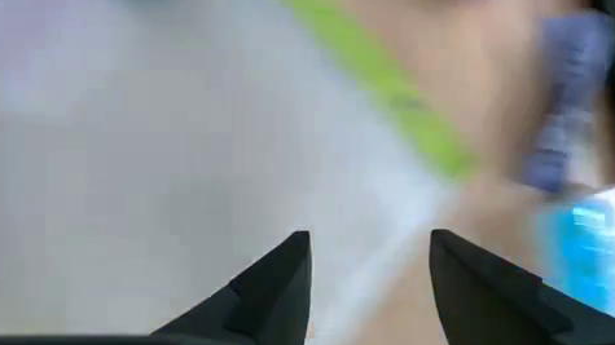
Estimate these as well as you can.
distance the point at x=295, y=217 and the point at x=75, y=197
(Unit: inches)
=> approx. 4 inches
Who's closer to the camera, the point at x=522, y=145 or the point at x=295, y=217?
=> the point at x=295, y=217
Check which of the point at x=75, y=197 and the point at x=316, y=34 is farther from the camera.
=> the point at x=316, y=34
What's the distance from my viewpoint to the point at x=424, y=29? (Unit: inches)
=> approx. 10 inches
